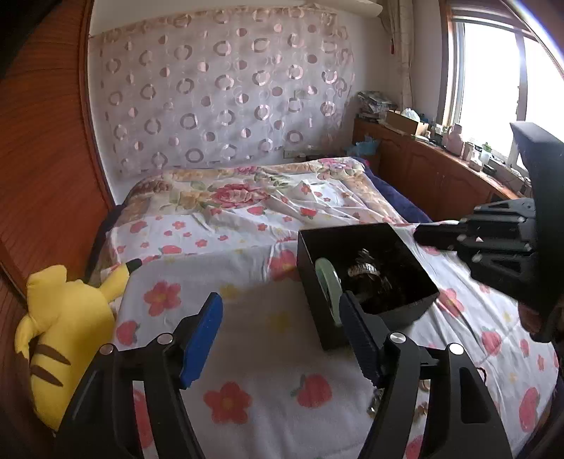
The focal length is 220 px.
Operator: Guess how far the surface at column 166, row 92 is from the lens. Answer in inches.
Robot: That's 49.8 inches.
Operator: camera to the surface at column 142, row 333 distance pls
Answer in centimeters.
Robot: 19.6 centimeters or so.
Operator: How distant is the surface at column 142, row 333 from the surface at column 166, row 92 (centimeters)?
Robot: My estimate is 185.1 centimeters.
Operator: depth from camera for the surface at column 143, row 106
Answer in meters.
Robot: It's 1.257 meters away.
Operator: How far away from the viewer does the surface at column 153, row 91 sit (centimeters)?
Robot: 121.8 centimeters from the camera.
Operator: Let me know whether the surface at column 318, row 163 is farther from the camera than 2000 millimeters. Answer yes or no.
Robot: No.
